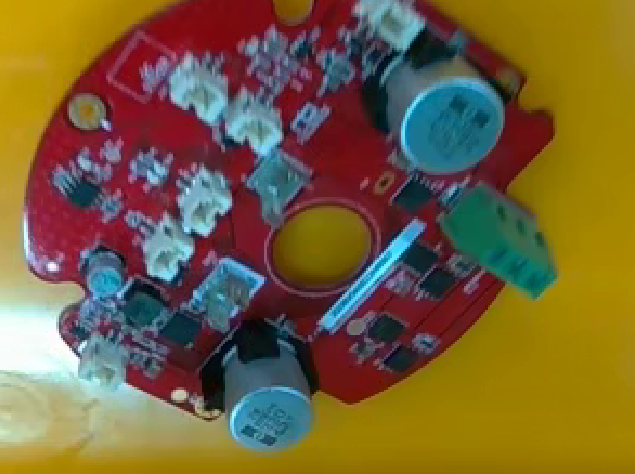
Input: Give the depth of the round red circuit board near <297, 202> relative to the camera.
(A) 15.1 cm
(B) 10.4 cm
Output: (A) 15.1 cm
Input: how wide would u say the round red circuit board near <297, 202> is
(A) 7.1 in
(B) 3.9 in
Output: (B) 3.9 in
